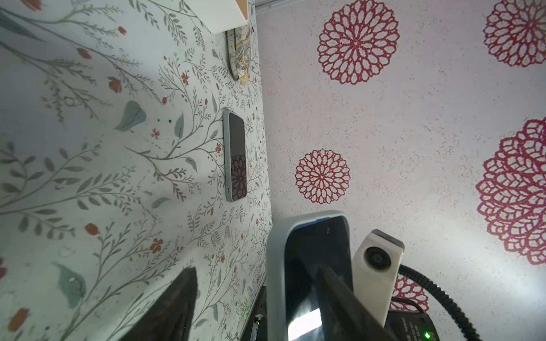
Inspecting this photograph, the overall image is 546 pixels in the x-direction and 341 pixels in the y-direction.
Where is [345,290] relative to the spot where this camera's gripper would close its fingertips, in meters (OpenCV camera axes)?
(0.035, -0.003, -0.016)

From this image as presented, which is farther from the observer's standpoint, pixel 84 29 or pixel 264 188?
pixel 264 188

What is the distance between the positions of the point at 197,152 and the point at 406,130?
0.574m

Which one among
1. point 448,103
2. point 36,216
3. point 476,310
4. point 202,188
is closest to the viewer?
point 36,216

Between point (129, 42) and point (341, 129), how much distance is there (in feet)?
1.819

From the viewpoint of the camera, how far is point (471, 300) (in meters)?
0.538

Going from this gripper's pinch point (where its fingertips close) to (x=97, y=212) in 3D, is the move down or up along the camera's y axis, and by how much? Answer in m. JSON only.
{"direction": "up", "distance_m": 0.022}

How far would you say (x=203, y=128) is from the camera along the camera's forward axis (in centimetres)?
26.5

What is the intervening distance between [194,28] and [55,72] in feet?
0.621

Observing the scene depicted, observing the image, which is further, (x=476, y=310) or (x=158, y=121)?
(x=476, y=310)

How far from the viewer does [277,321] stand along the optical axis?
8.6cm

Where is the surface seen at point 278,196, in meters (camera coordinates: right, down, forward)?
(0.064, 0.090, 0.673)

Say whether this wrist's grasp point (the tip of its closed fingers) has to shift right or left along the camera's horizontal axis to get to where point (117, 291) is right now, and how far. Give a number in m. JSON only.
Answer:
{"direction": "left", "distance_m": 0.108}

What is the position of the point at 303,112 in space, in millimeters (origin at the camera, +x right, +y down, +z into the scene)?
(139, -170, 614)

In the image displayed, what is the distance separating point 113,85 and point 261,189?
14.70 inches

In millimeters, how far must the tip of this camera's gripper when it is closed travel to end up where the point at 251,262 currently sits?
339

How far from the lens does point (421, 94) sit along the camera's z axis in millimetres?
512

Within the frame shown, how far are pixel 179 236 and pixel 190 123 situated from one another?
126 millimetres

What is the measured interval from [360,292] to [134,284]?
0.663ft

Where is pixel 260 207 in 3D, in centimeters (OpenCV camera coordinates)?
(0.2, 9.1, 48.0)

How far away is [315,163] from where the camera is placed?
2.038ft

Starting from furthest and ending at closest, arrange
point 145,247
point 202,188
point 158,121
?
point 202,188
point 158,121
point 145,247

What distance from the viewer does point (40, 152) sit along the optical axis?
0.110m

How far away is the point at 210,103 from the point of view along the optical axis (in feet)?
0.942

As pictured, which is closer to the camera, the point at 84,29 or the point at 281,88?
the point at 84,29

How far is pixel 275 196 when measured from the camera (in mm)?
677

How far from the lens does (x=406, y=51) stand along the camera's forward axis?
50.9 centimetres
